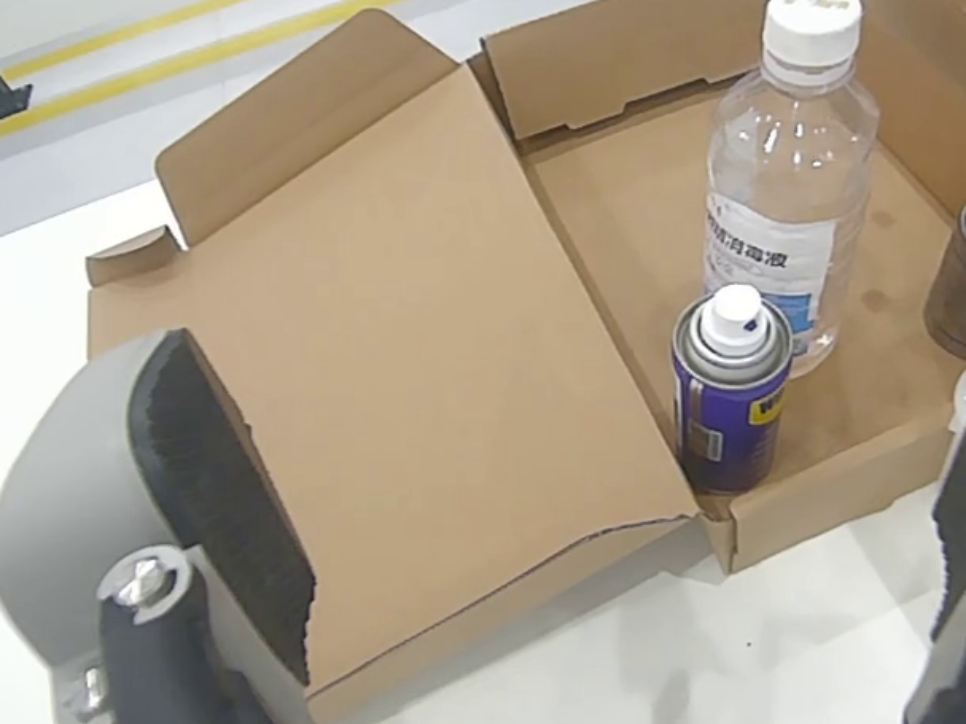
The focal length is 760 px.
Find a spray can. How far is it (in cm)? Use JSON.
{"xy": [732, 346], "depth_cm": 26.5}
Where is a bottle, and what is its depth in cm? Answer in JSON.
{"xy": [796, 131], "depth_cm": 26.3}
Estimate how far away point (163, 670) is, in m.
0.074
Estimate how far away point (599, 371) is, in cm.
31.2
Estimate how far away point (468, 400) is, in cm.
32.9
